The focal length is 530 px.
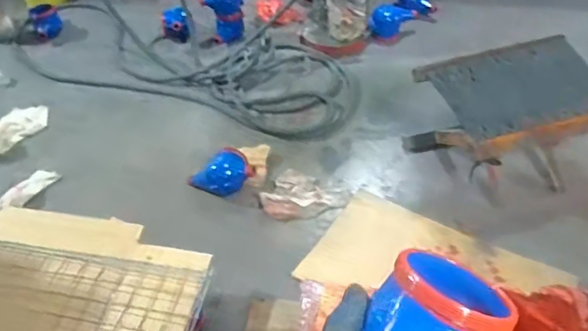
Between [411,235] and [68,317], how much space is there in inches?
25.59

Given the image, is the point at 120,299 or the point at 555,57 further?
the point at 555,57

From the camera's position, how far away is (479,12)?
1.715 metres

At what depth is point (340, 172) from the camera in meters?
1.189

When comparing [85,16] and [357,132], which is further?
[85,16]

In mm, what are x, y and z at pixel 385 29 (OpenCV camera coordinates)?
(265, -391, 1544)

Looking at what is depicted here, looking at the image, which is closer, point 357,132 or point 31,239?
point 31,239

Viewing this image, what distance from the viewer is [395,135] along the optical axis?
4.100 ft

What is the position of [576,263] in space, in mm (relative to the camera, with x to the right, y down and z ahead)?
(521, 183, 979)

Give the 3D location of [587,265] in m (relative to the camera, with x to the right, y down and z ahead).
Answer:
(0.536, 0.184, 0.968)

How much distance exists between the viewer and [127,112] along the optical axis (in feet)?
4.529

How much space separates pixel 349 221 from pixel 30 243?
0.607 m

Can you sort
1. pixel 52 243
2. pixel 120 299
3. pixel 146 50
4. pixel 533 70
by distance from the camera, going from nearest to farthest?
pixel 120 299 → pixel 52 243 → pixel 533 70 → pixel 146 50

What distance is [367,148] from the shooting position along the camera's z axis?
4.046ft

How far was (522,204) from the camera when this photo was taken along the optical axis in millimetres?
1104

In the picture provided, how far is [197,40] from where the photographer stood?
155.6 cm

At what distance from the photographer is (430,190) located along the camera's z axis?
1.186 meters

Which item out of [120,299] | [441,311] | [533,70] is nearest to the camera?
[441,311]

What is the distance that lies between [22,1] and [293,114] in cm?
112.7

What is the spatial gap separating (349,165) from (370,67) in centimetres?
39.2

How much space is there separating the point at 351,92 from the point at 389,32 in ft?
0.912

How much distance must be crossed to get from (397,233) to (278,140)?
1.214 feet

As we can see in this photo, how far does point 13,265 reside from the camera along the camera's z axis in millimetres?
904
